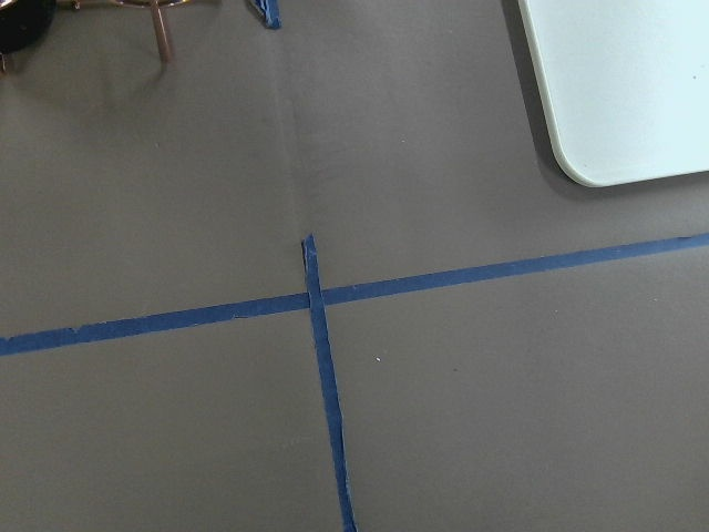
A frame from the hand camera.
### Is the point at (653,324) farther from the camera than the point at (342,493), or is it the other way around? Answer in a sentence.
The point at (653,324) lies farther out.

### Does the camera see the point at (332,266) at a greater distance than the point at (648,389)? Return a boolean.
False

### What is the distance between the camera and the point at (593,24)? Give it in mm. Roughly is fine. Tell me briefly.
About 404 mm from the camera.

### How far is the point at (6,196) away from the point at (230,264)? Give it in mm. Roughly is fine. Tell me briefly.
Somewhere around 125 mm.

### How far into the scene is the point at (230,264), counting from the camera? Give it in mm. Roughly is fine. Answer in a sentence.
It's roughly 308 mm from the lens.

